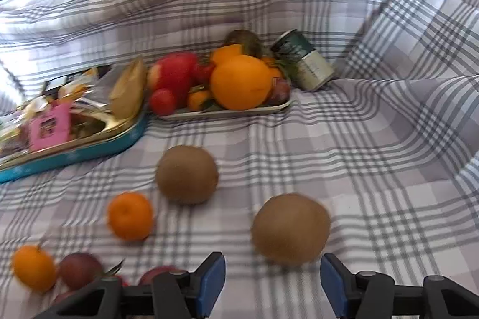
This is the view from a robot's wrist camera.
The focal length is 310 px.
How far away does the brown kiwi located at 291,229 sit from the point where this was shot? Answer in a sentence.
The distance between the lens and the brown kiwi located at 291,229 is 20.9 centimetres.
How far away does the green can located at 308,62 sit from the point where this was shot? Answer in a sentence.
The distance between the lens and the green can located at 308,62 is 43.0 centimetres.
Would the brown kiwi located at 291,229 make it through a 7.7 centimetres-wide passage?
Yep.
